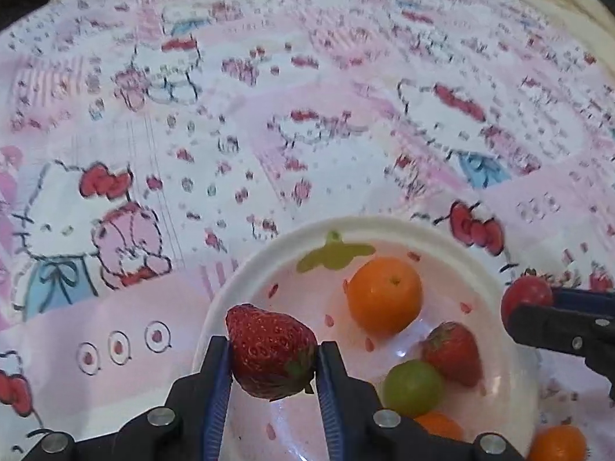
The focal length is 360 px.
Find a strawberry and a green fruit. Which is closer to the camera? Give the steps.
Strawberry: at (274, 349), depth ≈ 11.2 cm
Green fruit: at (413, 385), depth ≈ 16.7 cm
Comparison: 11.2 < 16.7
Closer to the camera: strawberry
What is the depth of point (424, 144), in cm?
26.3
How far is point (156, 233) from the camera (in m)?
0.21
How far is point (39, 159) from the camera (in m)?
0.24
